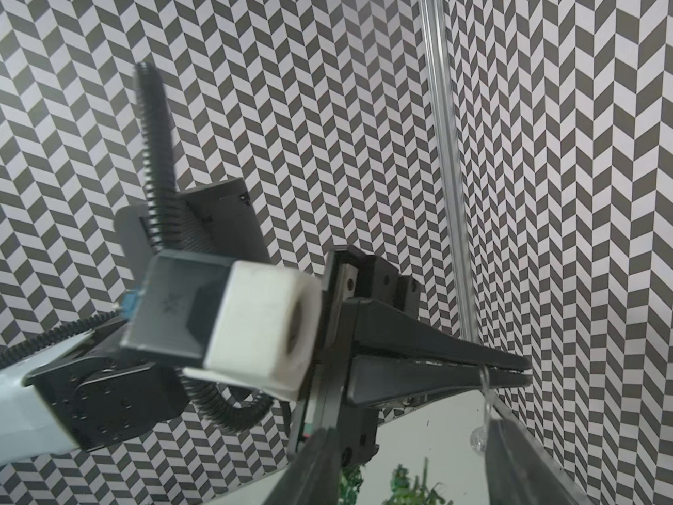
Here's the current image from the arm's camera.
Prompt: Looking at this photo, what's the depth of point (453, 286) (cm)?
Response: Somewhere near 77 centimeters.

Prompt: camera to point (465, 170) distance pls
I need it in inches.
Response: I'd say 25 inches.

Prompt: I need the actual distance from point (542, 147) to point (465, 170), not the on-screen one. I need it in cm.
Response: approx 22 centimeters

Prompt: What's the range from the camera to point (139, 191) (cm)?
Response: Estimated at 61 centimeters.

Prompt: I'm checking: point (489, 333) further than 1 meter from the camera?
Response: no

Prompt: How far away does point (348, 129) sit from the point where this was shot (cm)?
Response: Roughly 64 centimeters.

